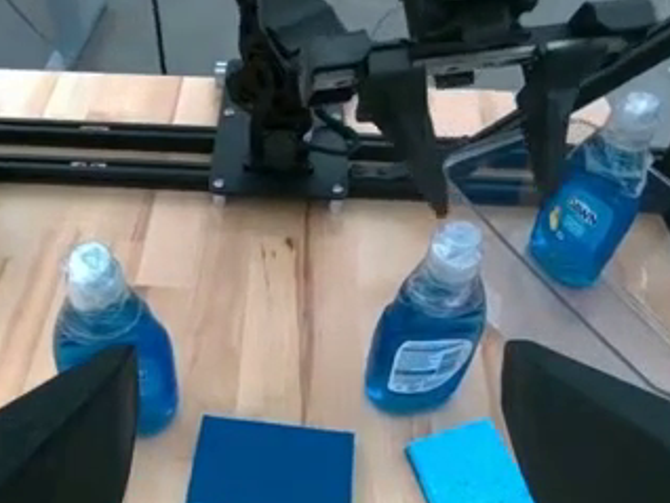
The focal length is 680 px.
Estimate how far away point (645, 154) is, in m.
0.480
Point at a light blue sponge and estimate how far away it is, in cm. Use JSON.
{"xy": [473, 483], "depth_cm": 43.9}
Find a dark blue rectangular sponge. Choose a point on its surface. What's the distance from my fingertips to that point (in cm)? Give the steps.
Where the fingertips would meet: at (327, 378), depth: about 11.0 cm
Dark blue rectangular sponge: at (270, 474), depth: about 44.3 cm
Ahead = object depth - fingertip depth = 44.3 - 11.0 = 33.3 cm
Right of the fingertips: about -0.6 cm
Down from the fingertips: about 12.1 cm
Distance = sqrt(ahead^2 + right^2 + down^2) = sqrt(33.3^2 + (-0.6)^2 + 12.1^2) = 35.4 cm
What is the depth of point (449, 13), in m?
0.341
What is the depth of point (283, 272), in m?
0.576
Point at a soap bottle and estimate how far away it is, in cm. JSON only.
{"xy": [588, 211], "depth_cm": 51.6}
